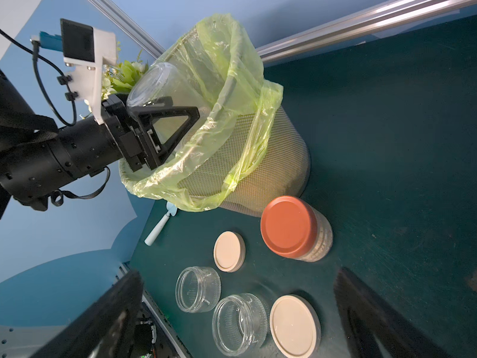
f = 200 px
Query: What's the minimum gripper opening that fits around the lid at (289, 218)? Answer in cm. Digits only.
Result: 8.1
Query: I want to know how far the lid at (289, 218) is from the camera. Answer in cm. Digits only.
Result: 29.3
